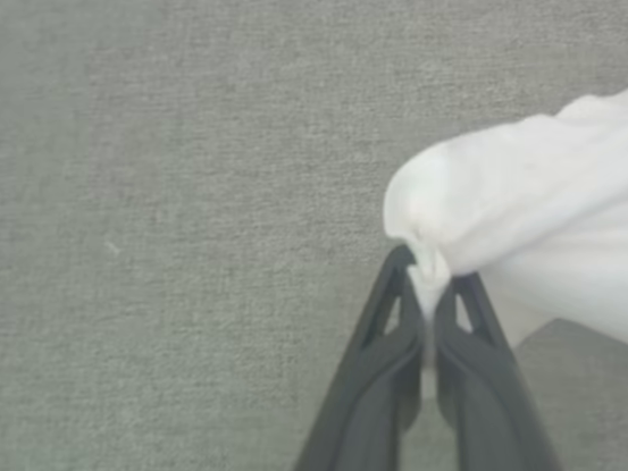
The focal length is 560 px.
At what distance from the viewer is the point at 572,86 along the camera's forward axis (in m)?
0.184

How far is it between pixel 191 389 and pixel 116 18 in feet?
0.492

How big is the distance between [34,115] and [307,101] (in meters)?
0.103

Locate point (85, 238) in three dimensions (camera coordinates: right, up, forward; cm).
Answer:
(-7.5, -0.1, 20.9)

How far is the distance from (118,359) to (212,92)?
0.319ft

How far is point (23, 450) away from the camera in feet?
0.628

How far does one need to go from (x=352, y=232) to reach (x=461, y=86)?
0.218 feet

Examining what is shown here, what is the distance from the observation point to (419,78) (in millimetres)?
199

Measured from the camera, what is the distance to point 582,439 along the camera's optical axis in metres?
0.152

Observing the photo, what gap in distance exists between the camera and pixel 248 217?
197 mm

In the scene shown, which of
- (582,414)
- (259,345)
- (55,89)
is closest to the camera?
(582,414)

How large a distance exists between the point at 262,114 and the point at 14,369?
11.4cm

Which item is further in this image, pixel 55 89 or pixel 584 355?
pixel 55 89

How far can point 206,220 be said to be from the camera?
7.88 inches

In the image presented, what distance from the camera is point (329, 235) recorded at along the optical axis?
0.188m

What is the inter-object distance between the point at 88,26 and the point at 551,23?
0.596 feet

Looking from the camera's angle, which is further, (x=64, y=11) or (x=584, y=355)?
(x=64, y=11)

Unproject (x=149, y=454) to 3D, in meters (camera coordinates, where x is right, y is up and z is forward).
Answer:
(-0.048, -0.065, 0.181)

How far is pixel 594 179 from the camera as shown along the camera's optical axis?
0.121 meters

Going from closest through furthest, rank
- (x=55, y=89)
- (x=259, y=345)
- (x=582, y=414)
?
1. (x=582, y=414)
2. (x=259, y=345)
3. (x=55, y=89)

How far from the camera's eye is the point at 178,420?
0.597 ft

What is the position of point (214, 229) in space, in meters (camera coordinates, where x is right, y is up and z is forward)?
(-0.032, 0.002, 0.198)

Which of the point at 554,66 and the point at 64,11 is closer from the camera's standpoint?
the point at 554,66
